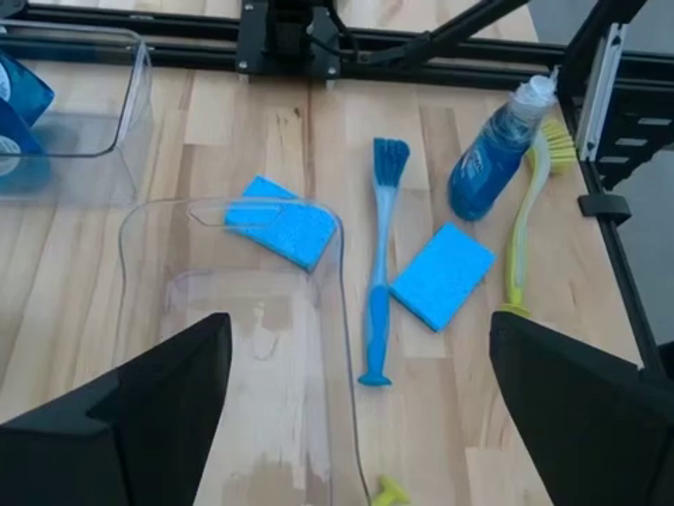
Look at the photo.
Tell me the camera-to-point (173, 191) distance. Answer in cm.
about 47.4cm
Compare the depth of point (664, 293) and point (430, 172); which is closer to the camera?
point (430, 172)
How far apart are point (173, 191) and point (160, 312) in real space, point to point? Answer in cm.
about 13.4cm
